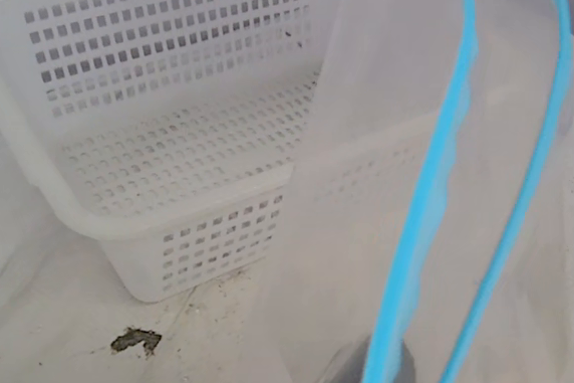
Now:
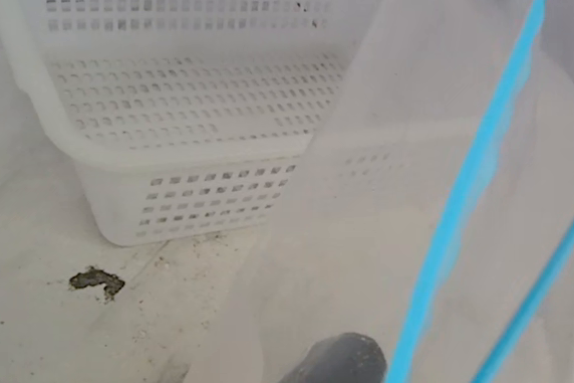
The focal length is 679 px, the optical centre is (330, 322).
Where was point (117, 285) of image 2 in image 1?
[155, 340]
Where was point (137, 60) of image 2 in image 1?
[140, 124]
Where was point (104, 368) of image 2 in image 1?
out of view
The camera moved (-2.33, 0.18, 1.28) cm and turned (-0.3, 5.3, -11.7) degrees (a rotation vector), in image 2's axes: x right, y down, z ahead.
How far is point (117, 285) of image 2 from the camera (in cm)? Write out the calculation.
Same point in image 1: (155, 340)
Lens distortion: small
With the camera's turn undone = (155, 340) rotated by (0.3, -5.3, 11.7) degrees = (87, 294)
Parallax in x = 87 - 117 = -30 px
Pixels from centre = 87 - 330 = -243 px
Depth = (focal length * move right - pixels from centre * move ahead) / parallax = (679 * (-2.33) - (-243) * 1.28) / (-30) = (-1582.07 - (-311.04)) / (-30) = -1271.03 / (-30) = 42.4 cm
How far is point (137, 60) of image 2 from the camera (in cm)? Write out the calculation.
Same point in image 1: (140, 124)
Lens distortion: small, but non-square pixels can throw off triangulation
Depth by eye ≈ 54.4 cm
